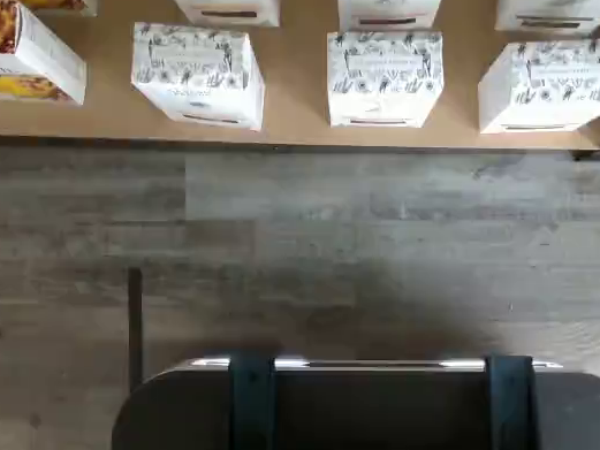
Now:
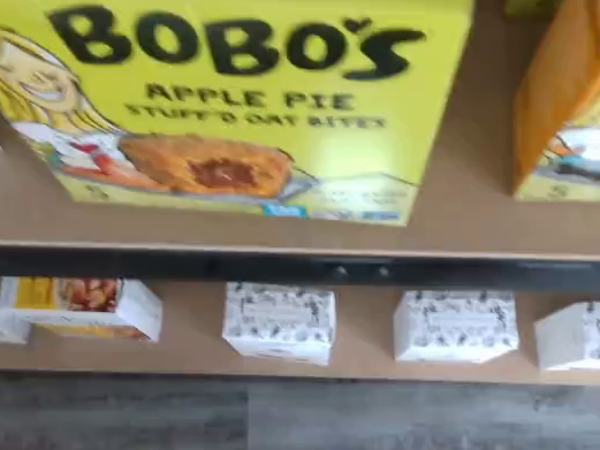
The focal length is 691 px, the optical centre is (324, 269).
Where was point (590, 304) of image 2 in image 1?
[522, 44]
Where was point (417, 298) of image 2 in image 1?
[338, 40]
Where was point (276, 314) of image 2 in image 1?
[187, 57]
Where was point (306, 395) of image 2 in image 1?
[245, 165]
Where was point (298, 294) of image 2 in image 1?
[210, 35]
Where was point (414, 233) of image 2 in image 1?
out of view
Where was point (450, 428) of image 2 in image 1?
[389, 197]
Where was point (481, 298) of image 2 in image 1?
[407, 39]
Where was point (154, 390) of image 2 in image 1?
[89, 160]
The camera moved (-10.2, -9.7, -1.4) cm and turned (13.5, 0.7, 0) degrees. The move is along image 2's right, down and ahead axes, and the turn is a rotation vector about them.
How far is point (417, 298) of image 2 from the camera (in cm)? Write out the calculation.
Same point in image 1: (338, 40)
Lens distortion: small
Corrected for the turn = (338, 40) rotated by (-13.5, -0.7, 0) degrees = (329, 211)
Parallax in x = 329 − 417 = -88 px
Pixels from centre = 329 − 324 = 5 px
Depth = (focal length × move right − pixels from centre × move ahead) / parallax = (691 × (-10.2) − 5 × (-1.4)) / (-88) = (-7048.2 − (-7)) / (-88) = -7041.2 / (-88) = 80.0 cm
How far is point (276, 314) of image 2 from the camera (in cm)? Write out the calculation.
Same point in image 1: (187, 57)
Lens distortion: small
Corrected for the turn = (187, 57) rotated by (-13.5, -0.7, 0) degrees = (184, 226)
Parallax in x = 184 − 276 = -92 px
Pixels from centre = 184 − 324 = -140 px
Depth = (focal length × move right − pixels from centre × move ahead) / parallax = (691 × (-10.2) − (-140) × (-1.4)) / (-92) = (-7048.2 − 196) / (-92) = -7244.2 / (-92) = 78.7 cm
